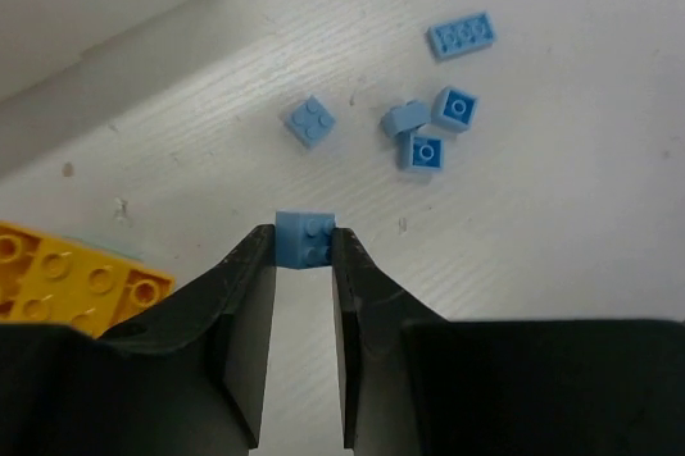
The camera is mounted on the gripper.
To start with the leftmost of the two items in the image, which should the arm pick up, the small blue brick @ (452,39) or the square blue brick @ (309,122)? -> The square blue brick
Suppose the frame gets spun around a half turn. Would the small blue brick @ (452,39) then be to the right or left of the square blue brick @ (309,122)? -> Left
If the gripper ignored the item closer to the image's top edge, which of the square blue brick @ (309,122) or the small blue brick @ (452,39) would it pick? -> The square blue brick
